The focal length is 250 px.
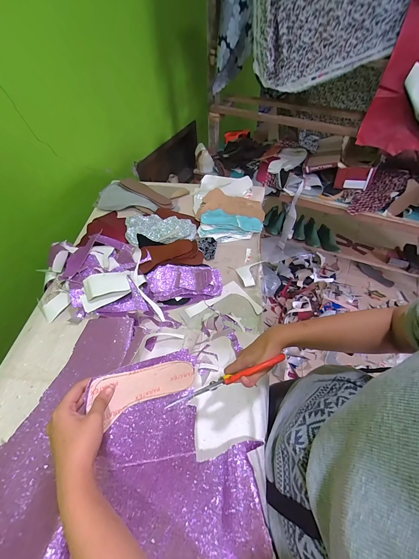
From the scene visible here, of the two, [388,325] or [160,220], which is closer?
[388,325]

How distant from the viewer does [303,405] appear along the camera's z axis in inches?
16.29

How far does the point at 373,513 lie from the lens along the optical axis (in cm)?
20.0

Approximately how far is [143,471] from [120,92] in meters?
1.827

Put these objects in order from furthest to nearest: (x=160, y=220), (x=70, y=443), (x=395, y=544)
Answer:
(x=160, y=220) → (x=70, y=443) → (x=395, y=544)

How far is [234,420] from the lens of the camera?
1.623 feet

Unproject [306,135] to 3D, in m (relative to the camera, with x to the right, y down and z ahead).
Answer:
(0.508, -0.755, 1.295)

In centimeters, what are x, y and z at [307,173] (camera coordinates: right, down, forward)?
(45.9, -49.9, 115.9)

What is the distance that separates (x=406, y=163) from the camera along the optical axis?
50.79 inches

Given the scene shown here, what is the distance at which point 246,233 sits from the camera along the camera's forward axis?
31.45 inches

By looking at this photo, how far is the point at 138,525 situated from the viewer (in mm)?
346

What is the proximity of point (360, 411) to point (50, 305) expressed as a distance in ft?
2.281

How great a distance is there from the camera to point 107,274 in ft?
2.115

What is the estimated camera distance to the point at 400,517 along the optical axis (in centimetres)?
18.6

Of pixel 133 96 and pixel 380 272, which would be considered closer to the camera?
pixel 133 96

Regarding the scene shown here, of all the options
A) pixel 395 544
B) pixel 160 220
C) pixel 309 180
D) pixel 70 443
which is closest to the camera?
pixel 395 544

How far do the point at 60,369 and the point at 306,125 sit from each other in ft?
4.193

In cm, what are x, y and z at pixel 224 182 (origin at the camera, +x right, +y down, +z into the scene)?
(5.5, -35.6, 90.7)

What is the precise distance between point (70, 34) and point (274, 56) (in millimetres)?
1105

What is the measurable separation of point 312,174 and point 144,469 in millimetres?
1254

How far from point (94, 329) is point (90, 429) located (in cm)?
33.3

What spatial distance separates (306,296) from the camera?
1537mm

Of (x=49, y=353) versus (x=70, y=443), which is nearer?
(x=70, y=443)
